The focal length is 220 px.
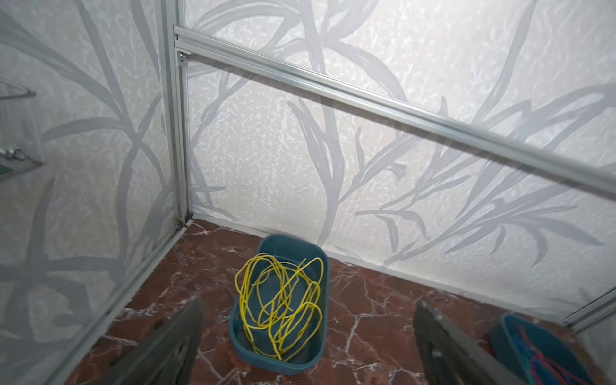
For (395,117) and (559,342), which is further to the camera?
(559,342)

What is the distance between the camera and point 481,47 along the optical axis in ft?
1.217

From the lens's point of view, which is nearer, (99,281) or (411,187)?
(99,281)

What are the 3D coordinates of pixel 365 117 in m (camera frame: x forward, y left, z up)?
(0.447, -0.122, 0.143)

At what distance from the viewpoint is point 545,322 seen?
0.628 m

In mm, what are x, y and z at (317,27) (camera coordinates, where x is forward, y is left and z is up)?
(378, -19, 269)

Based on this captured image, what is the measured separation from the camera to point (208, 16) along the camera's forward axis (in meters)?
0.383

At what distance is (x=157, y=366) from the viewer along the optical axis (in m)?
0.069

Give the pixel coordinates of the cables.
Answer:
(283, 300)

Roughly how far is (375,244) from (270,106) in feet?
1.443

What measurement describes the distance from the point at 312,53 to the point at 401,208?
39.2cm

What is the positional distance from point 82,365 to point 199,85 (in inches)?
18.49

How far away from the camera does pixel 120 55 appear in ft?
1.065

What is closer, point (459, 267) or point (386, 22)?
point (386, 22)

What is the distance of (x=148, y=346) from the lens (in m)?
0.070

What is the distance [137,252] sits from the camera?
47.8 centimetres

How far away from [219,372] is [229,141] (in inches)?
16.27

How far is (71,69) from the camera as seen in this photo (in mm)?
269
